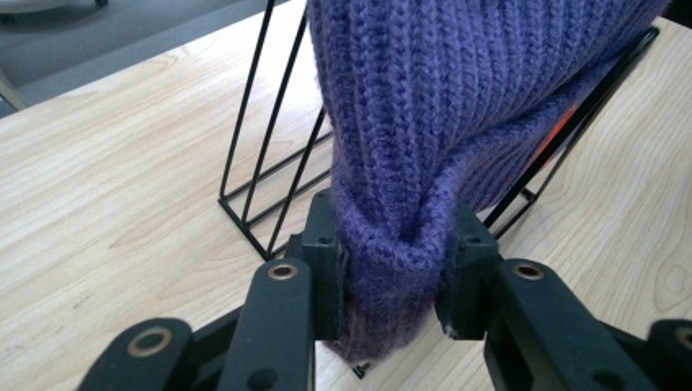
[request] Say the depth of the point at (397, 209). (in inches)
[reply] Around 3.1 inches.
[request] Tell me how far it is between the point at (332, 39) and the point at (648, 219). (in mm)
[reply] ~321 millimeters
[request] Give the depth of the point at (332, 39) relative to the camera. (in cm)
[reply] 6.5 centimeters or so.
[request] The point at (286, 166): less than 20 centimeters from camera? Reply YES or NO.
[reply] NO
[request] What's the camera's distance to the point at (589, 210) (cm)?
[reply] Looks like 27.7 centimeters.
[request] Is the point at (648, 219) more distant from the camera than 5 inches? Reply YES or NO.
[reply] YES
